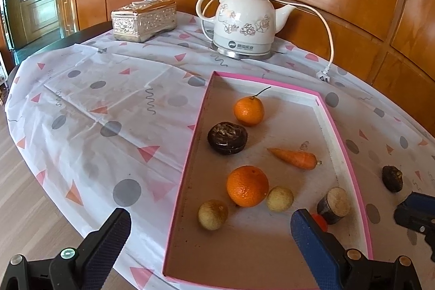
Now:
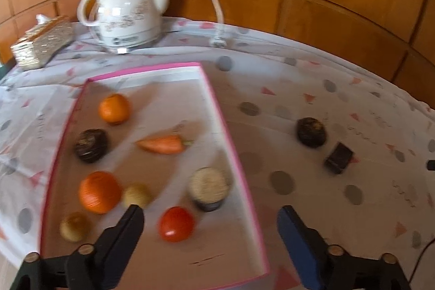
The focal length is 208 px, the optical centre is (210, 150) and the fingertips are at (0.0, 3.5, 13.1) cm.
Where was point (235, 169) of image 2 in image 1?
[354, 195]
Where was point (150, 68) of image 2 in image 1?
[273, 83]
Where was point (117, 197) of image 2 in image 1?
[265, 195]
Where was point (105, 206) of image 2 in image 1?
[255, 201]
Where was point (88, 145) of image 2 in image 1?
[230, 137]
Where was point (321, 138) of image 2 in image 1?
[399, 186]
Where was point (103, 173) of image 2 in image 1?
[259, 169]
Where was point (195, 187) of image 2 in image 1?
[331, 202]
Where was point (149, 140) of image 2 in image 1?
[284, 150]
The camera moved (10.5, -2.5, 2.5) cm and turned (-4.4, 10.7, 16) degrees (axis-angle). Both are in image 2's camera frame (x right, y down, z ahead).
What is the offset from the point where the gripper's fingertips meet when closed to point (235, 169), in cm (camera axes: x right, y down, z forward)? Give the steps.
Same point in image 1: (354, 195)
Lens distortion: too large to triangulate
Depth ≈ 18.7 cm
Right of the camera = (x - centre x) · depth / focal length = (235 - 210) · 18.7 / 208 = 2.2 cm
Down from the camera = (y - centre y) · depth / focal length = (169 - 150) · 18.7 / 208 = 1.7 cm
From the fingertips = (right, down, depth) - fingertips = (2.2, 1.7, 18.7) - (0.0, 3.5, 13.1) = (2.2, -1.8, 5.6) cm
Between the fingers? no
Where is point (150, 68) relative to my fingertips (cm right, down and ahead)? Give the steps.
Same point in image 1: (273, 83)
Lens distortion: too large to triangulate
Depth ≈ 29.7 cm
Right of the camera ≈ -9.4 cm
Down from the camera ≈ -12.8 cm
From the fingertips = (right, down, depth) - fingertips = (-9.4, -12.8, 29.7) - (0.0, 3.5, 13.1) = (-9.4, -16.3, 16.6) cm
Between the fingers? no
